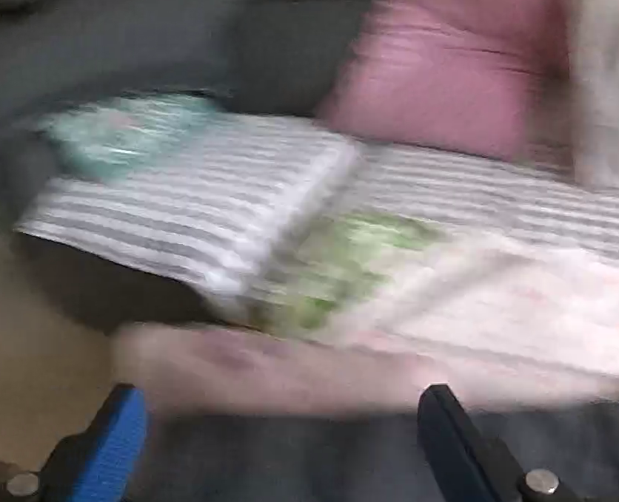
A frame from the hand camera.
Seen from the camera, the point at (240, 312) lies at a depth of 55.6 centimetres.
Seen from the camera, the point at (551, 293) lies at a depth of 38.5 centimetres.
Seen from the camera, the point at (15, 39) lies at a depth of 72.2 centimetres.
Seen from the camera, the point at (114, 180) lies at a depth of 80.3 centimetres.
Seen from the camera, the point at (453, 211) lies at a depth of 55.5 centimetres.
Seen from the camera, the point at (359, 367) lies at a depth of 30.8 centimetres.
